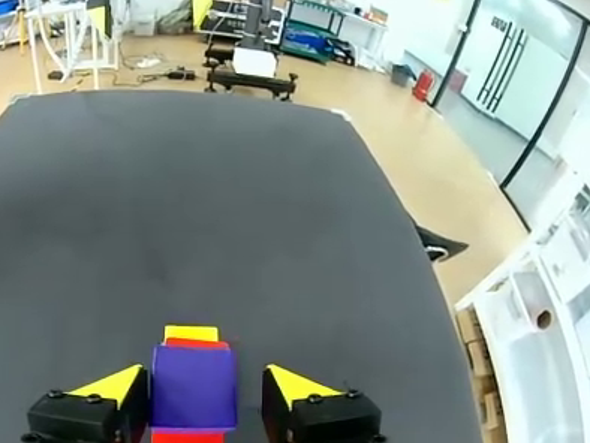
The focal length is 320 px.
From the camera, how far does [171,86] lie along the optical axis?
85.70 inches

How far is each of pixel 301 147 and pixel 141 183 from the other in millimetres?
255

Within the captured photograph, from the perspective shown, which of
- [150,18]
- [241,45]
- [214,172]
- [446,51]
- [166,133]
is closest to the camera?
[214,172]

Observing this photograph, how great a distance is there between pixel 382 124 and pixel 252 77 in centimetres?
126.3

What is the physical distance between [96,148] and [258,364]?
34.4 cm

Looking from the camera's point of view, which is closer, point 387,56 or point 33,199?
point 33,199

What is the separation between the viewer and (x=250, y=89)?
233.8cm

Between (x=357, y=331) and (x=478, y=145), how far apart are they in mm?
4081

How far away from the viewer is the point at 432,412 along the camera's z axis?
260 mm

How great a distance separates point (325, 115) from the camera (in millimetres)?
612

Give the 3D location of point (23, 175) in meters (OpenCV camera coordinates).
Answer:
(-0.336, -0.071, 0.291)

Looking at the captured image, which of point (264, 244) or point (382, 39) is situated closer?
point (264, 244)

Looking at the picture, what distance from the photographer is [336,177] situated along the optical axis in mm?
467

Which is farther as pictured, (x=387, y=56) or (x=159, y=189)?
(x=387, y=56)

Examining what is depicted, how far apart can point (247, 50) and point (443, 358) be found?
94.89 inches

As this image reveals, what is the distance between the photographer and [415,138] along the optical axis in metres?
2.779

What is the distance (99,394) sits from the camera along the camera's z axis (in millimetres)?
68

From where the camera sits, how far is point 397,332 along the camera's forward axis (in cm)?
31.3

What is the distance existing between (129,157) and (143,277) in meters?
0.187

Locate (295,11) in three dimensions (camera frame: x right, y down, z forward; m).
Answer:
(0.174, -2.504, 3.189)

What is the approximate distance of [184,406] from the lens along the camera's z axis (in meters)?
0.091

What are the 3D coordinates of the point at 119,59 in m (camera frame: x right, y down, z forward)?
(-1.470, -1.547, 2.282)

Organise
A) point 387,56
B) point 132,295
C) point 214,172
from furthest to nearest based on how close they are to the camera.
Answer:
point 387,56
point 214,172
point 132,295
